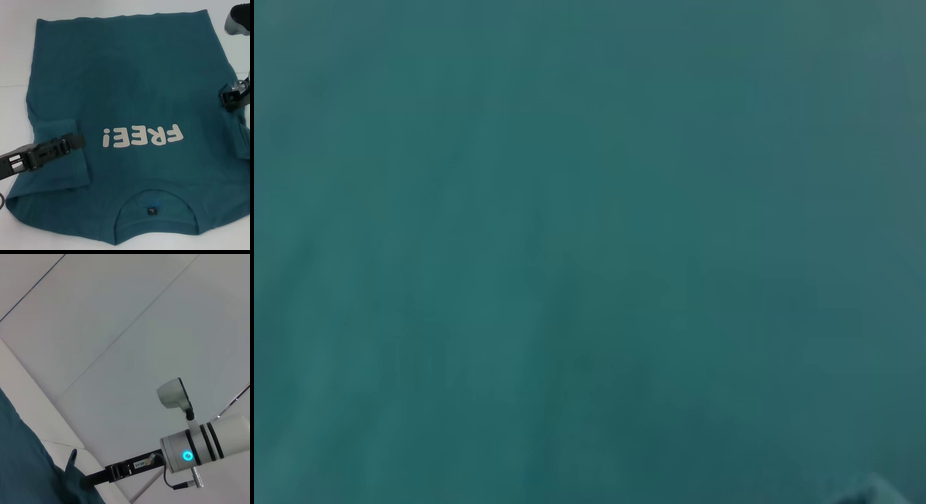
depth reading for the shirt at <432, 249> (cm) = 28.6
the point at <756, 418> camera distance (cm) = 26.9
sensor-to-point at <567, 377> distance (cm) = 27.0
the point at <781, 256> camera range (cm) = 29.2
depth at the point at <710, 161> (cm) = 30.4
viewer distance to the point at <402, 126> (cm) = 30.4
